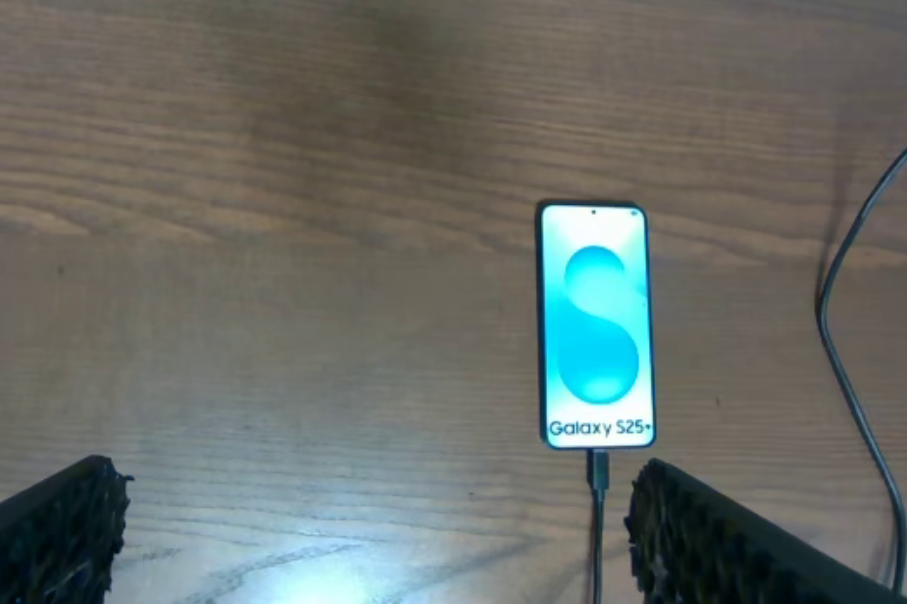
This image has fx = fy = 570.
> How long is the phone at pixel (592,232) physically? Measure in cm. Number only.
15.8
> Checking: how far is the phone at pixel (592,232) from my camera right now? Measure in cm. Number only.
36.9
